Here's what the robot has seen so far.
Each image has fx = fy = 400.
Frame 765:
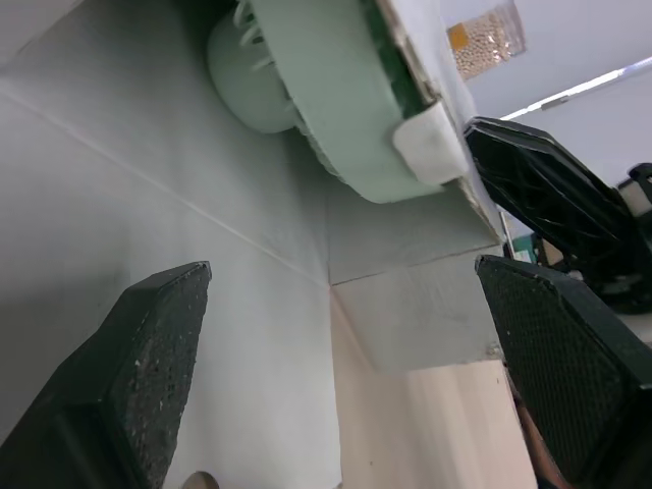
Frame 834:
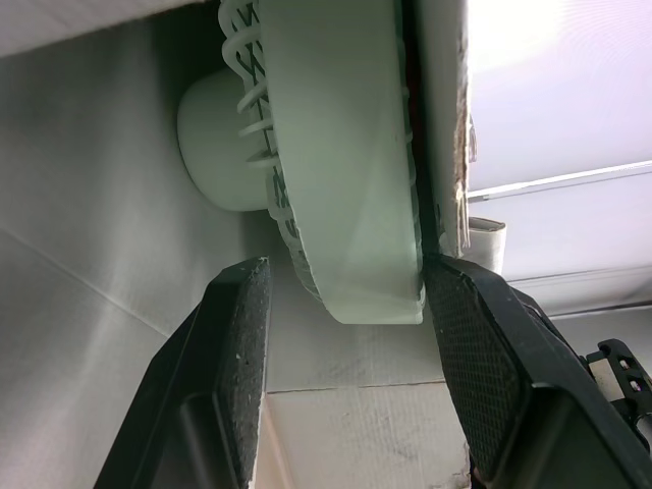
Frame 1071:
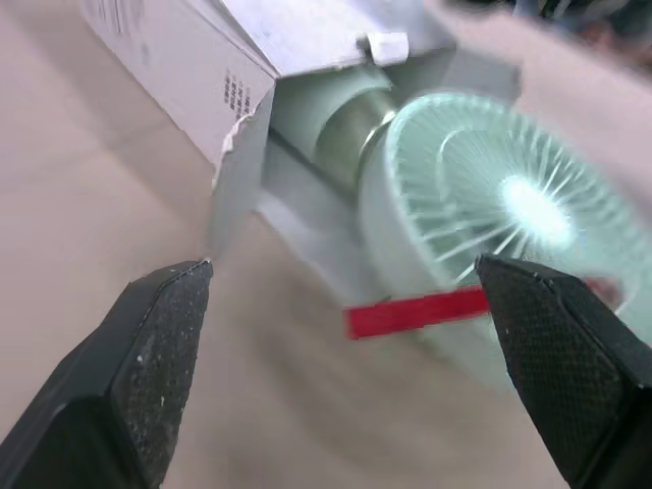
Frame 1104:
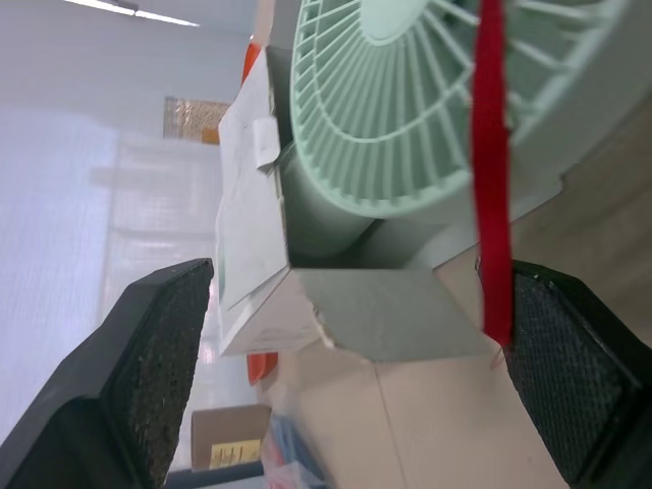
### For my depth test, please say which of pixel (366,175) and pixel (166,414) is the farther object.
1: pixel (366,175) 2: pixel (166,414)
1

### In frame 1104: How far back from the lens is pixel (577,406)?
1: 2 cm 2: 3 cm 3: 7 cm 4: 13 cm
3

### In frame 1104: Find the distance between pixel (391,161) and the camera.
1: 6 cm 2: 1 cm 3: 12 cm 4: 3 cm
3

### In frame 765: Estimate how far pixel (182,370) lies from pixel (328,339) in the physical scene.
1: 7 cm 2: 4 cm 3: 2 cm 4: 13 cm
4

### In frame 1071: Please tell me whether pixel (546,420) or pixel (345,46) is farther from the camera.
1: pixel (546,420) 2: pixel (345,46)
2

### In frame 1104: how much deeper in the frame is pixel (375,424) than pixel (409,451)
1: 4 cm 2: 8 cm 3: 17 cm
1

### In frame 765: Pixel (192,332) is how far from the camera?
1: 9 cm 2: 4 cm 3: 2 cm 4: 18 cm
1

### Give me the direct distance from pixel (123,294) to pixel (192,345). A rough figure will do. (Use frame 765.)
2 cm.

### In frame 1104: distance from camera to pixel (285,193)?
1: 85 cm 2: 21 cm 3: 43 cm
2

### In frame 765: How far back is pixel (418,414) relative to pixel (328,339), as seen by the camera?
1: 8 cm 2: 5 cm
1

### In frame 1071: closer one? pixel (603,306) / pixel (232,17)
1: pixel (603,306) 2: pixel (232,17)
1

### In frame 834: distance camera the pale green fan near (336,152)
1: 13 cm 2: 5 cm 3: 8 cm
3

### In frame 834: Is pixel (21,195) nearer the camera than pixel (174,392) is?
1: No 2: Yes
1

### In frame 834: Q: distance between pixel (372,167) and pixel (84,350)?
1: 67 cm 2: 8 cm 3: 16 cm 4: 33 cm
2

